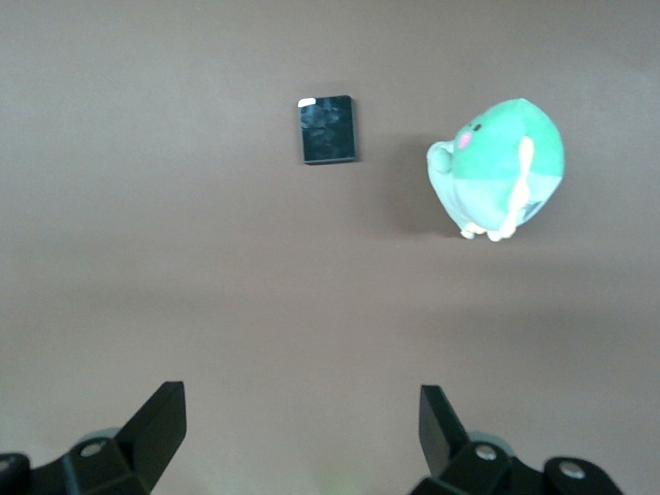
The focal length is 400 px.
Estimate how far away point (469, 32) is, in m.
0.50
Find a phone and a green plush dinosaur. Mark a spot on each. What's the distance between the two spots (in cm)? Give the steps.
Phone: at (328, 116), depth ≈ 53.3 cm
Green plush dinosaur: at (493, 175), depth ≈ 37.5 cm
Gap in the image plane ≈ 19.1 cm
Depth gap = 53.3 − 37.5 = 15.8 cm
Straight-line distance = √(gap in the image plane² + depth gap²) = √(19.1² + 15.8²) = 24.8 cm
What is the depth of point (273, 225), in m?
0.58
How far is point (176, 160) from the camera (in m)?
0.57
